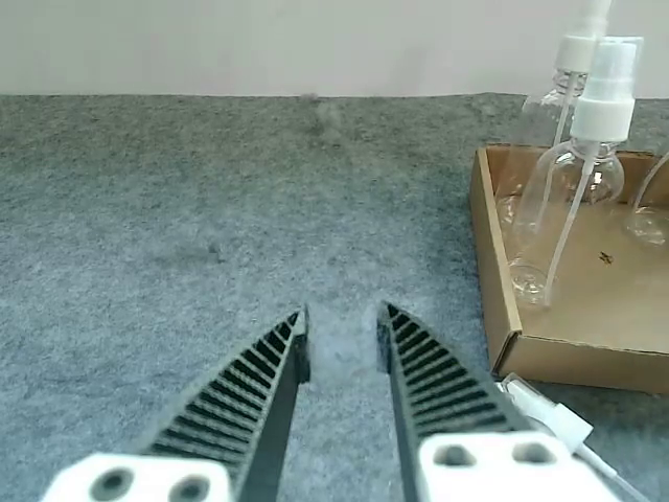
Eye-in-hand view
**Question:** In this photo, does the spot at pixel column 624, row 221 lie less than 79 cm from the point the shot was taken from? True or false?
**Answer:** True

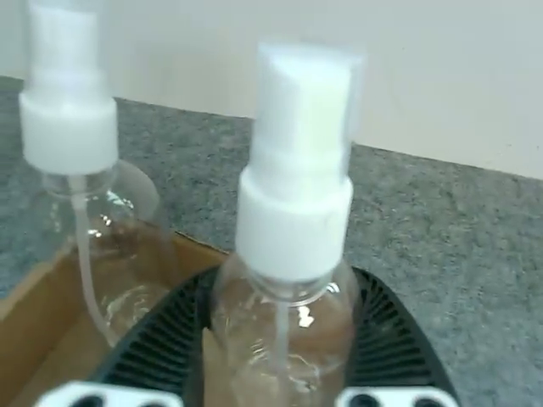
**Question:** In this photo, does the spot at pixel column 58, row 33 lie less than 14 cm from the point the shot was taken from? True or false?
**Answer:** True

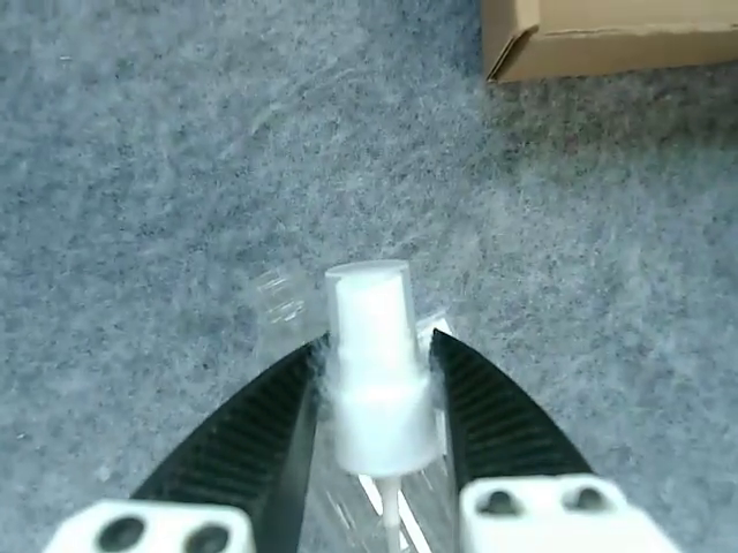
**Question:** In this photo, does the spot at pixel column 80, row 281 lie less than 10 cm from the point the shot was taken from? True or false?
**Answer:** False

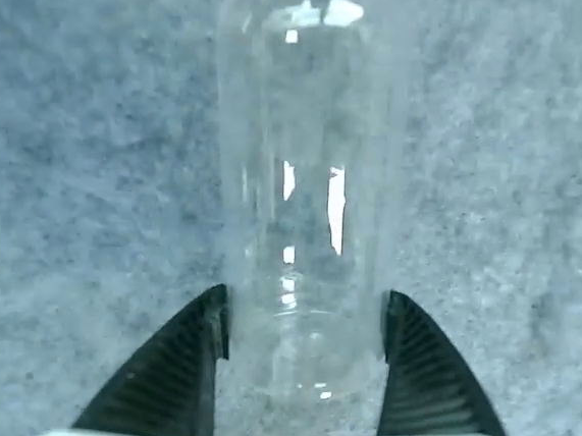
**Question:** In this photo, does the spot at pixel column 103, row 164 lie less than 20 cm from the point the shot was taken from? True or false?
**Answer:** True

